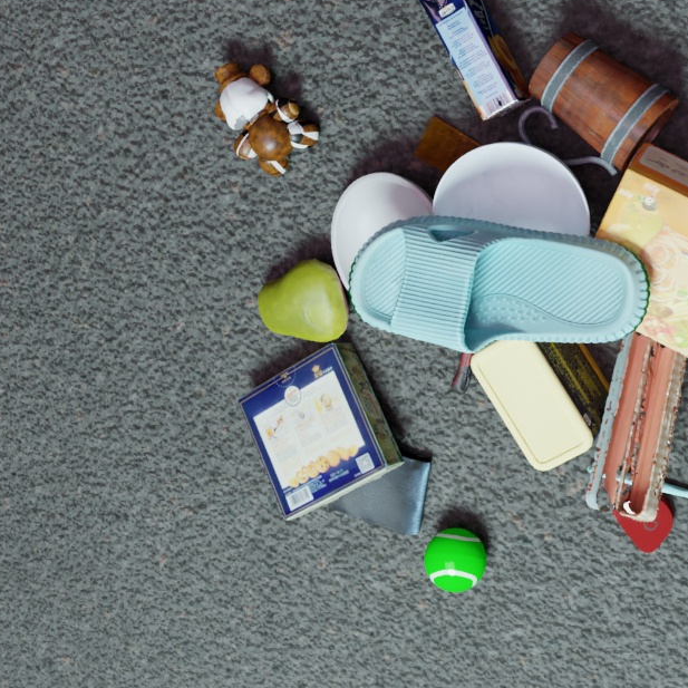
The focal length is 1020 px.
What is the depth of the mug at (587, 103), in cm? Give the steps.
Edge pixels: (536, 68), (652, 141)
Physical size parallel to the image plane: about 12.3 cm
Size in the image = sqrt((652 - 536)^2 + (141 - 68)^2) = 137 px
Depth = focal length * physical size / size in the image = 1020 * 12.3 / 137 = 91.6 cm
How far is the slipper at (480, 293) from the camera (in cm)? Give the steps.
Edge pixels: (351, 268), (645, 312)
Physical size parallel to the image plane: about 25.8 cm
Size in the image = sqrt((645 - 351)^2 + (312 - 268)^2) = 297 px
Depth = focal length * physical size / size in the image = 1020 * 25.8 / 297 = 88.6 cm
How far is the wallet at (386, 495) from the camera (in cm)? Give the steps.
Edge pixels: (330, 504), (420, 527)
Physical size parallel to the image plane: about 10.0 cm
Size in the image = sqrt((420 - 330)^2 + (527 - 504)^2) = 93 px
Depth = focal length * physical size / size in the image = 1020 * 10.0 / 93 = 109.7 cm
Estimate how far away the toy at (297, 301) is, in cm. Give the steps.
Edge pixels: (257, 301), (347, 301)
Physical size parallel to the image plane: about 9.4 cm
Size in the image = 347 - 257 = 90 px
Depth = focal length * physical size / size in the image = 1020 * 9.4 / 90 = 106.5 cm
